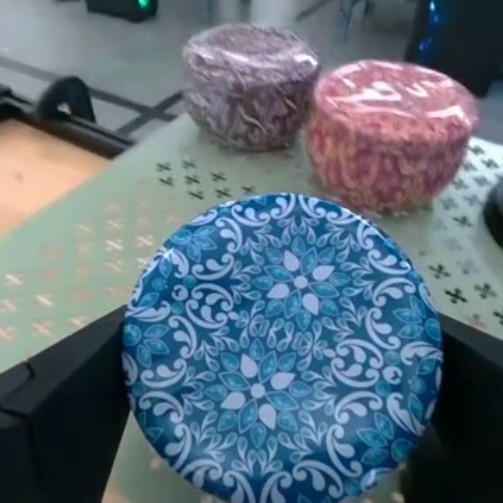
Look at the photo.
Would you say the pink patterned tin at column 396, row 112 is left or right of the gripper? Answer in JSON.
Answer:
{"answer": "right"}
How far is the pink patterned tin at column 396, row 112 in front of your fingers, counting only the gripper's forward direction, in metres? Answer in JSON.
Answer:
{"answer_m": 0.079}
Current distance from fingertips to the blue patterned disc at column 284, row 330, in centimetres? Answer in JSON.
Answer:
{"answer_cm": 2.3}
